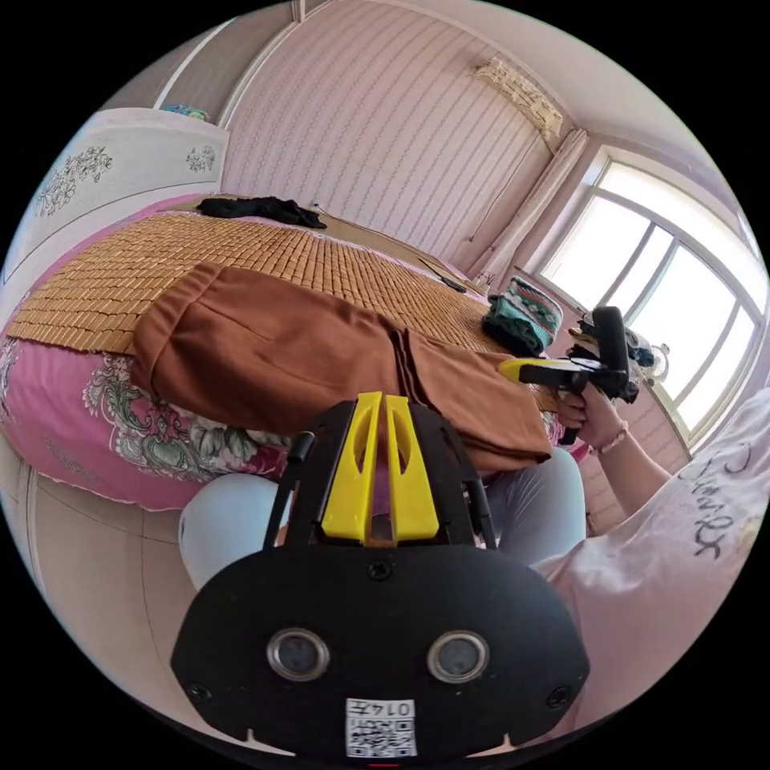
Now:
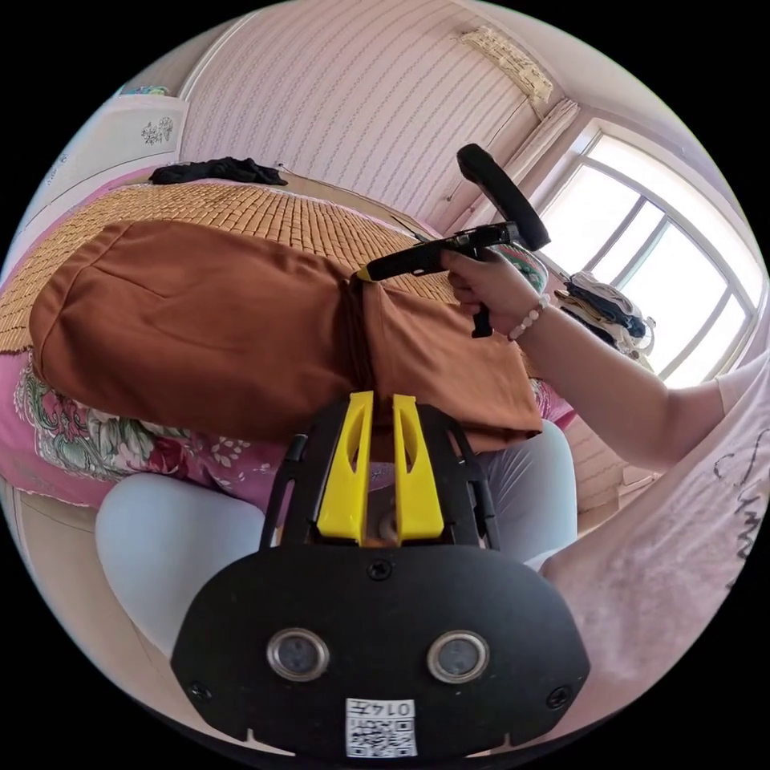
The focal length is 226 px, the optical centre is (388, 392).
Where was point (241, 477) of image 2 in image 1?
hidden
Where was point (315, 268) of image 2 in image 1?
[371, 322]
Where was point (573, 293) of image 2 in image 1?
[585, 330]
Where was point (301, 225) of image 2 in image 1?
[347, 275]
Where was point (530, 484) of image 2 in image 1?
[543, 503]
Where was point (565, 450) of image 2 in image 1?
[576, 476]
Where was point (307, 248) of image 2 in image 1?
[357, 299]
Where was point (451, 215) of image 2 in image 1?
[473, 254]
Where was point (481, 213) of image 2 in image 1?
[502, 252]
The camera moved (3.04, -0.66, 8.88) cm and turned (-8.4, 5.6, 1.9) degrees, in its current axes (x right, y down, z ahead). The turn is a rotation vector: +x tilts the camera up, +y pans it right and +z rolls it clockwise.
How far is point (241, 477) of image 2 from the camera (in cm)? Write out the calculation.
In image 1: hidden, so can't triangulate
Depth ≈ 17.6 cm
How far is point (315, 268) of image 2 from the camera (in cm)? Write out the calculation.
In image 1: (371, 322)
Lens distortion: too large to triangulate
Depth ≈ 28.2 cm
